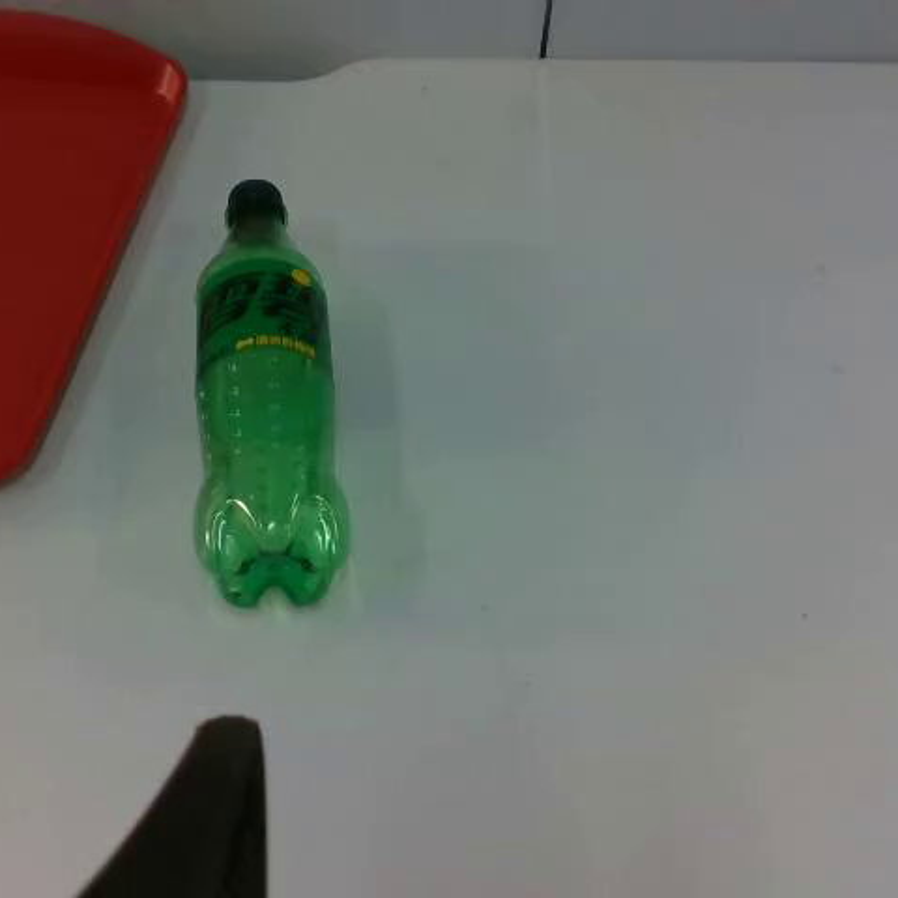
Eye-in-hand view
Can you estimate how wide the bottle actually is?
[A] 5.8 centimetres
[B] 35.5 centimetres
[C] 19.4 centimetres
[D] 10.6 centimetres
A
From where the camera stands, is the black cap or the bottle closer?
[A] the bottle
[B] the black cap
A
